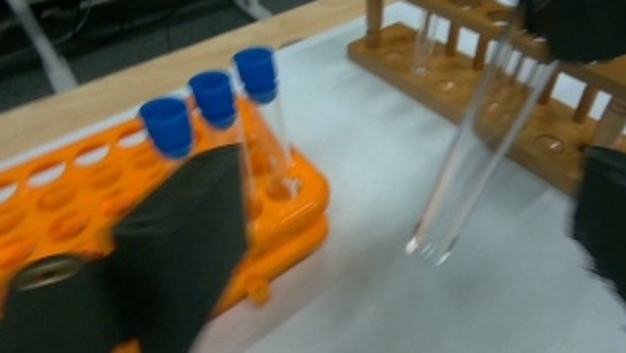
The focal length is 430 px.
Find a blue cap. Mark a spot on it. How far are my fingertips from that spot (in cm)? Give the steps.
Where the fingertips would meet: pixel (406, 182), depth ≈ 11.4 cm
Blue cap: pixel (164, 114), depth ≈ 14.5 cm
Ahead = object depth − fingertip depth = 14.5 − 11.4 = 3.1 cm
Right of the fingertips ≈ -8.0 cm
Down from the fingertips ≈ -2.1 cm
Distance = √(ahead² + right² + down²) = √(3.1² + (-8.0)² + (-2.1)²) = 8.8 cm
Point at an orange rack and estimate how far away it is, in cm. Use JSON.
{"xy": [41, 209], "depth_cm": 20.4}
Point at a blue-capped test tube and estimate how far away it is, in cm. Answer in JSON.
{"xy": [254, 61], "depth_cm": 16.5}
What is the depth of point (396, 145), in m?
0.31
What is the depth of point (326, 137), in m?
0.31
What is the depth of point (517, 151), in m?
0.29
